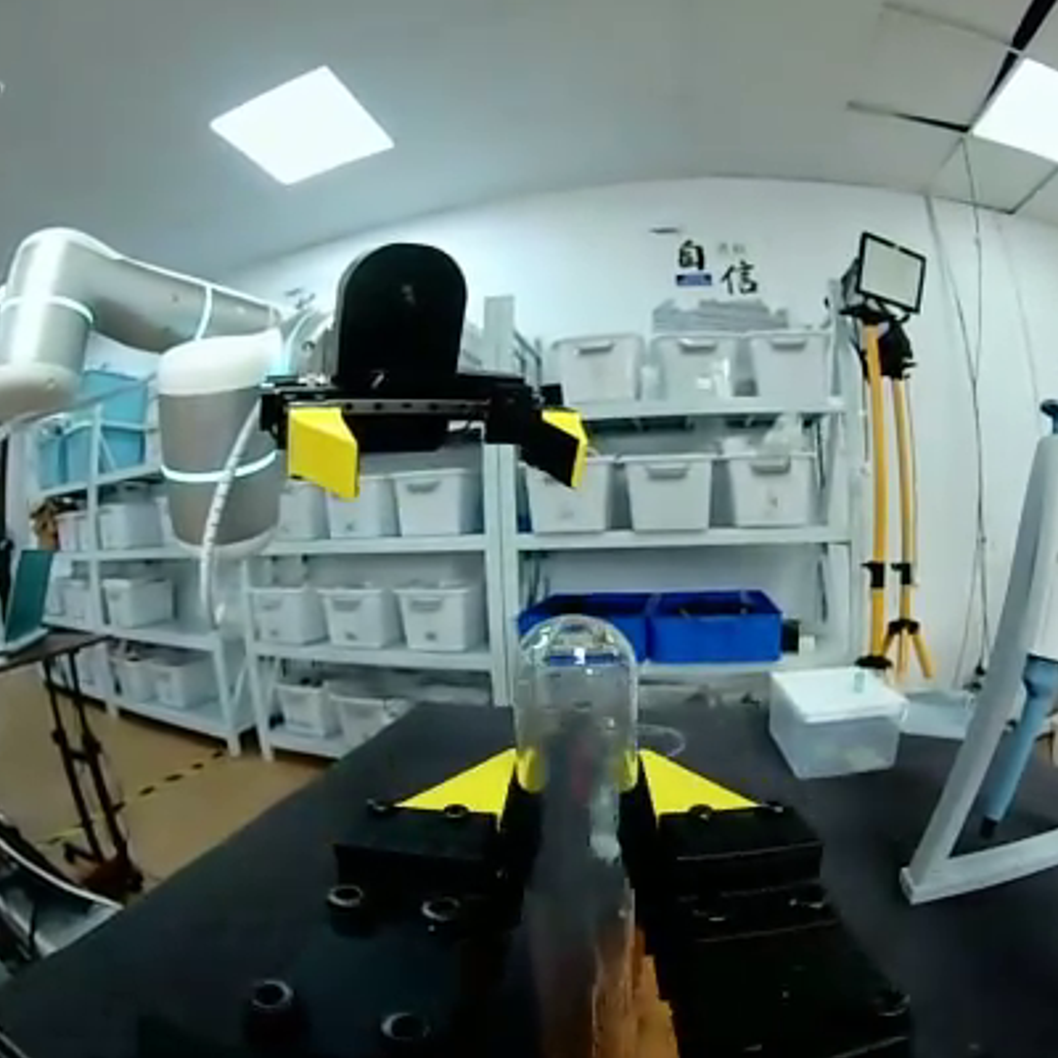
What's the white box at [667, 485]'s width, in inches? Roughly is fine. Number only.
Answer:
10
